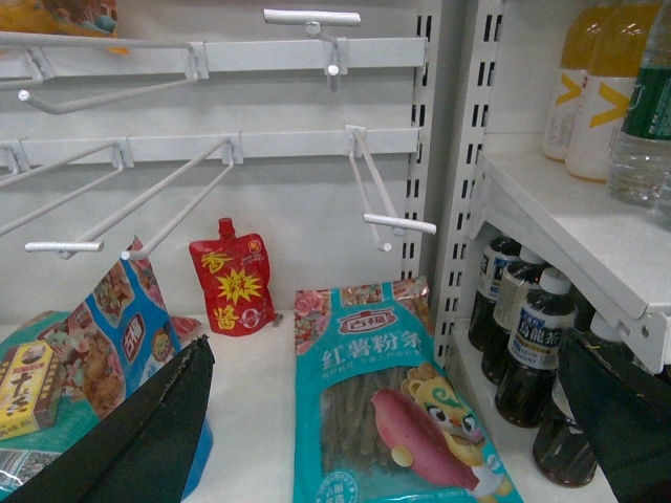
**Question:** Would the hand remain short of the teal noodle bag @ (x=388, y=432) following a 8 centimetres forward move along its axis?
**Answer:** yes

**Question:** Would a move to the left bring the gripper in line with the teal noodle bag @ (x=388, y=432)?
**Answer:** no

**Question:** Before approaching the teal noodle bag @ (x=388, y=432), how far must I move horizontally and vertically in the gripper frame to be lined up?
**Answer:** right: 3.4 centimetres, down: 27.8 centimetres

